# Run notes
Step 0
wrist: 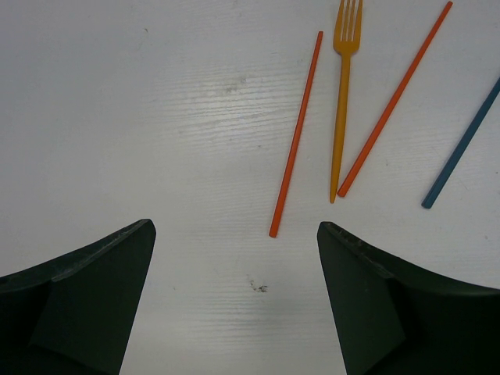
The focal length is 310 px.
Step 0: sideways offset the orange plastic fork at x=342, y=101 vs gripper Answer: right: 8.8 centimeters
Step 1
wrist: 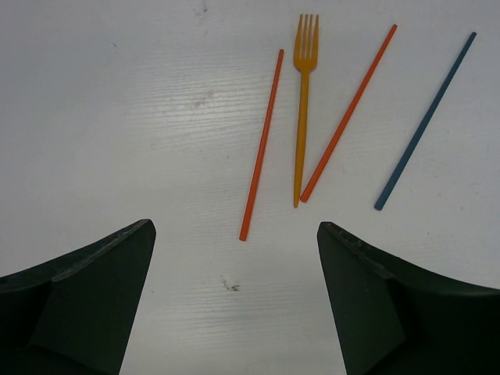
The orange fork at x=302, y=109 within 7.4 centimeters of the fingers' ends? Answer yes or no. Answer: no
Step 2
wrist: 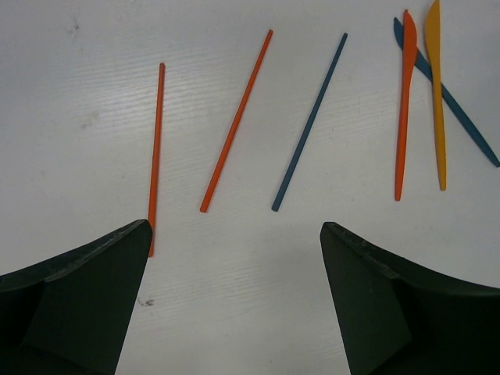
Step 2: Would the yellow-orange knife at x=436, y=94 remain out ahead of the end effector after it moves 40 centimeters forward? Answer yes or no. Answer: no
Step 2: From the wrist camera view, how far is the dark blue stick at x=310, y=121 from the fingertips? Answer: 18.8 centimeters
